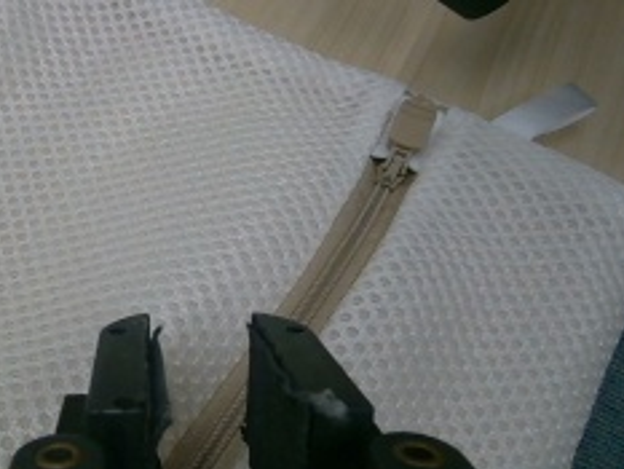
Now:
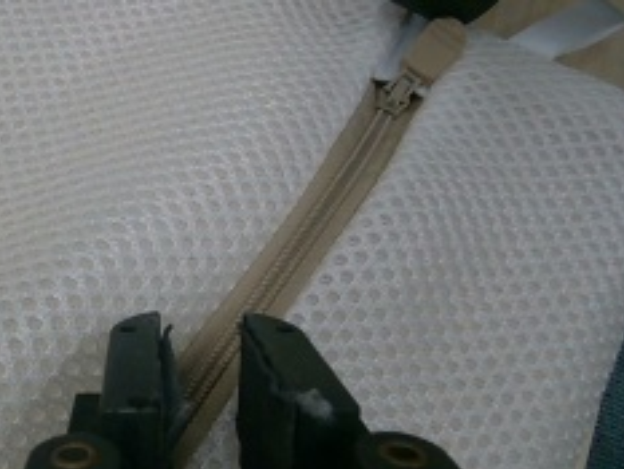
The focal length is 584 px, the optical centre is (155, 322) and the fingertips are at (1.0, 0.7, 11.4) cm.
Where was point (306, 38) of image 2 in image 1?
[312, 122]
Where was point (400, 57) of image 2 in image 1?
[388, 134]
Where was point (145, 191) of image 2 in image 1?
[172, 261]
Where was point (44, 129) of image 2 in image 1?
[81, 201]
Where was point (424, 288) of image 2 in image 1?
[421, 342]
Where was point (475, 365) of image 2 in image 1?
[465, 413]
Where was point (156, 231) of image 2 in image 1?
[183, 296]
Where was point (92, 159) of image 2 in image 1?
[124, 230]
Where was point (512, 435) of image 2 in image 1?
out of view
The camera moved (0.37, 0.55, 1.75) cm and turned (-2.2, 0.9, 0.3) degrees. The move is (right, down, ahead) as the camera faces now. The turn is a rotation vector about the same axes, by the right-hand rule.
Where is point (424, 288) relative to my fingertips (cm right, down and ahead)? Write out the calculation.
Same point in image 1: (421, 342)
Lens distortion: small
With the camera's turn undone = (421, 342) rotated by (2.2, -0.9, -0.3) degrees = (410, 318)
Shift in y = 318 - 288 = 30 px
Pixels from centre = 318 - 322 = -4 px
Depth = (focal length * move down - pixels from centre * move ahead) / shift = (584 * 0.55 - (-4) * 1.75) / 30 = (321.2 - (-7)) / 30 = 328.2 / 30 = 10.9 cm
Right of the camera = (x - centre x) * depth / focal length = (424 - 155) * 10.9 / 584 = 5.0 cm
Down from the camera = (y - centre y) * depth / focal length = (288 - 322) * 10.9 / 584 = -0.6 cm
From the fingertips = (right, down, depth) - fingertips = (5.0, -0.6, 10.9) - (1.0, 0.7, 11.4) = (4.0, -1.3, -0.5) cm
Would the fingertips close on that exact spot? maybe
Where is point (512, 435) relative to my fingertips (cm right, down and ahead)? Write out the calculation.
Same point in image 1: out of view, so can't triangulate
Depth by eye: about 10.0 cm
Right of the camera = (x - centre x) * depth / focal length = (512 - 155) * 10.0 / 584 = 6.1 cm
Down from the camera = (y - centre y) * depth / focal length = (435 - 322) * 10.0 / 584 = 1.9 cm
From the fingertips = (right, down, depth) - fingertips = (6.1, 1.9, 10.0) - (1.0, 0.7, 11.4) = (5.1, 1.2, -1.4) cm
Would the fingertips close on that exact spot? no
